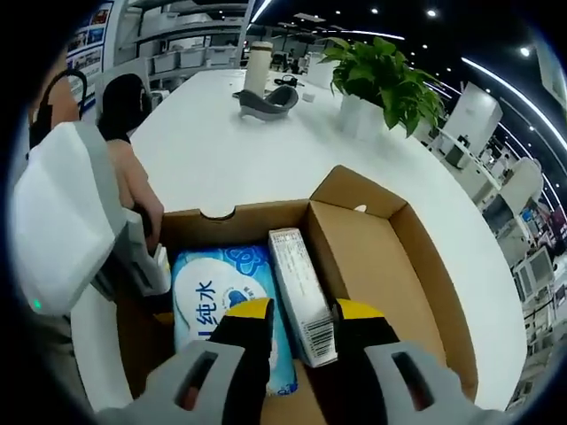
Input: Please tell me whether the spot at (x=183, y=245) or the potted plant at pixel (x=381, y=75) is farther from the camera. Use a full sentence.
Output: Out of the spot at (x=183, y=245) and the potted plant at pixel (x=381, y=75), the one further from the camera is the potted plant at pixel (x=381, y=75).
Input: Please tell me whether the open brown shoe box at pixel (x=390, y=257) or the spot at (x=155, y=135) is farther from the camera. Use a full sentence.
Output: Out of the open brown shoe box at pixel (x=390, y=257) and the spot at (x=155, y=135), the one further from the camera is the spot at (x=155, y=135).
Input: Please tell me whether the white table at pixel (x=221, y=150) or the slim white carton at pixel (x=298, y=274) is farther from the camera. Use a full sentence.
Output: Out of the white table at pixel (x=221, y=150) and the slim white carton at pixel (x=298, y=274), the one further from the camera is the white table.
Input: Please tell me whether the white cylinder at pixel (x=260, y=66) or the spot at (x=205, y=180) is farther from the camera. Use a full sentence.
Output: Out of the white cylinder at pixel (x=260, y=66) and the spot at (x=205, y=180), the one further from the camera is the white cylinder at pixel (x=260, y=66).
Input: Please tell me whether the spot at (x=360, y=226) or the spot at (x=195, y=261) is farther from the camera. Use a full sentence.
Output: Out of the spot at (x=360, y=226) and the spot at (x=195, y=261), the one further from the camera is the spot at (x=360, y=226).
